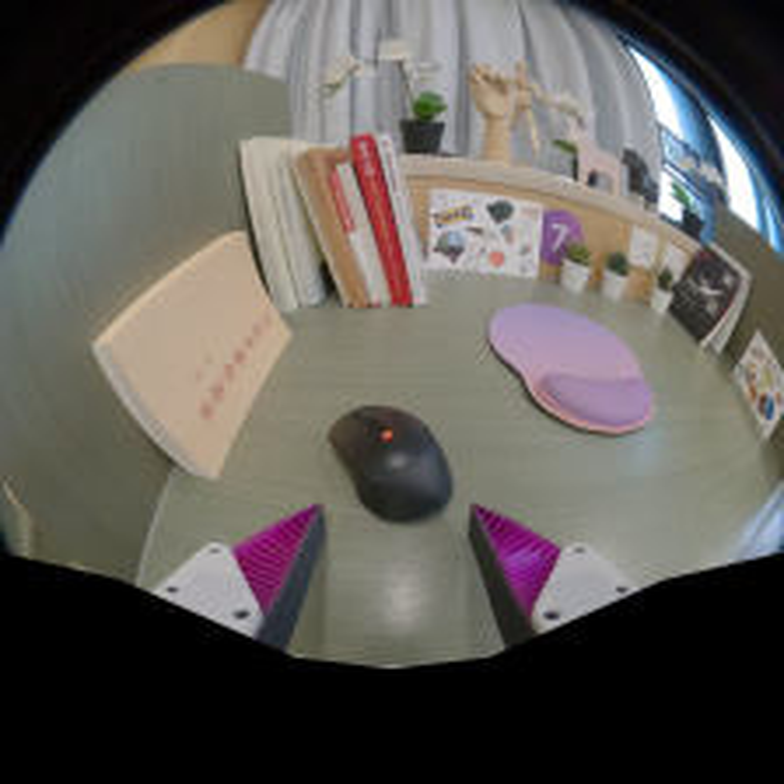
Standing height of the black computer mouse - 4.0 centimeters
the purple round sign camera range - 45.6 centimeters
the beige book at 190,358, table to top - 14.3 centimeters
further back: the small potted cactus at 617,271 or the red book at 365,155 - the small potted cactus
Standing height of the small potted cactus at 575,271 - 8.7 centimeters
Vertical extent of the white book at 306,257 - 22.2 centimeters
